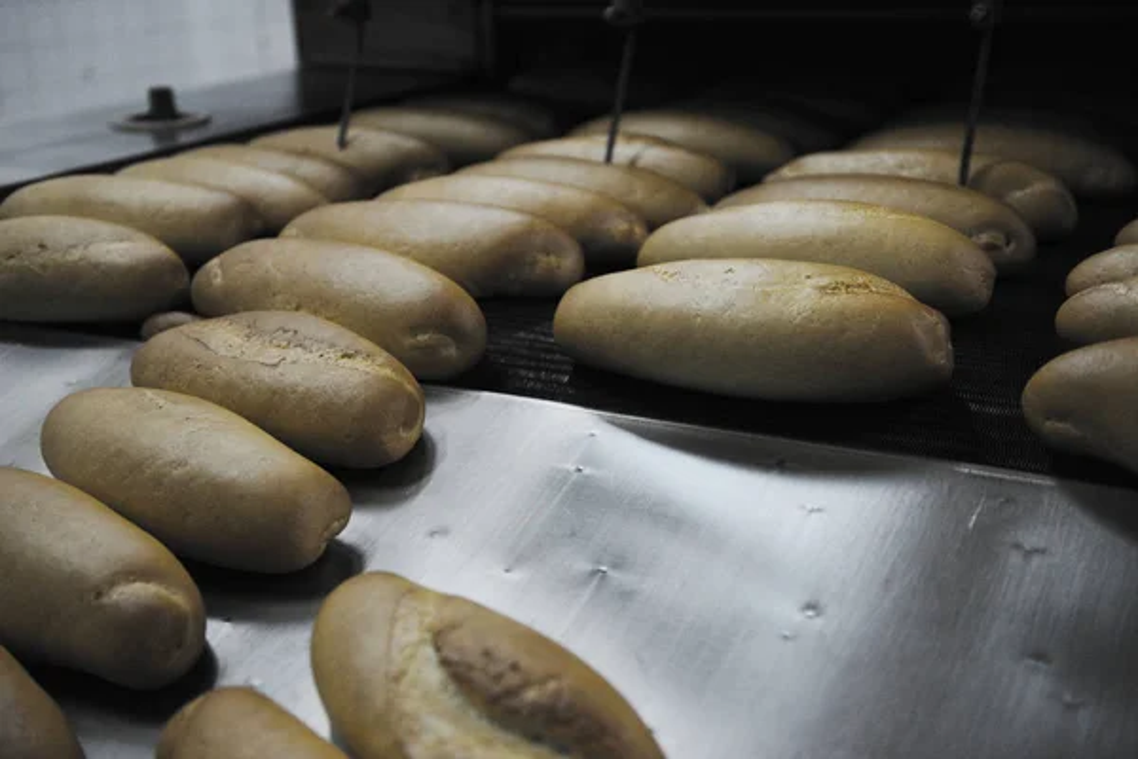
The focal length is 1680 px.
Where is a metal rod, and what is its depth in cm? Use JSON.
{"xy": [621, 92], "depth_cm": 153.8}
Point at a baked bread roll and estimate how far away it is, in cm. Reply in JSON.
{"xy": [759, 329], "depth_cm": 110.8}
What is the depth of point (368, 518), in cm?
103.4
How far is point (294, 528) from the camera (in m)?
0.971
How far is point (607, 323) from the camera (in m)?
1.160
